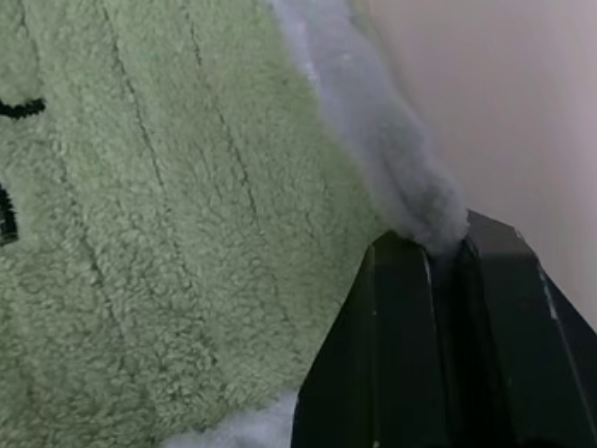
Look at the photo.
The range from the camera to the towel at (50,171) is 10 centimeters.
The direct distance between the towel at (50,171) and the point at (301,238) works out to 4 centimeters.
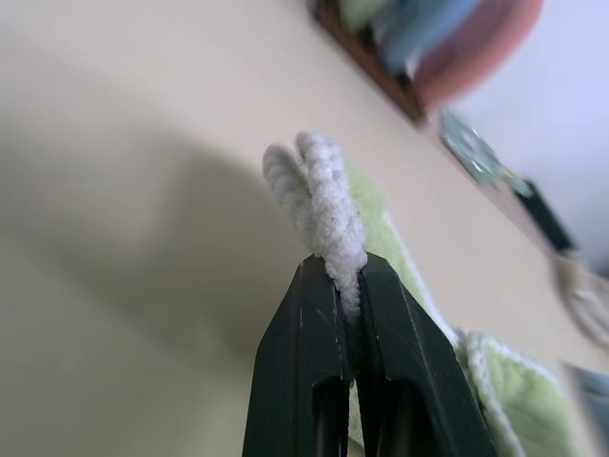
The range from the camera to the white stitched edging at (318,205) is 9 centimeters.
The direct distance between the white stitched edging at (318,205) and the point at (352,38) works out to 44 centimeters.
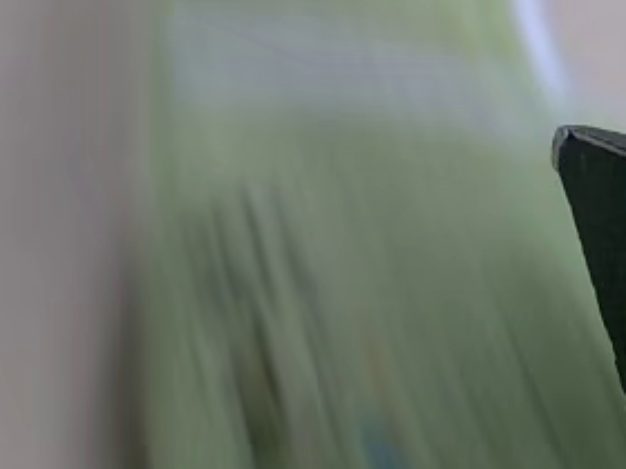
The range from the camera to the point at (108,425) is 15 centimeters.
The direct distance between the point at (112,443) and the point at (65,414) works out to 1 centimeter.
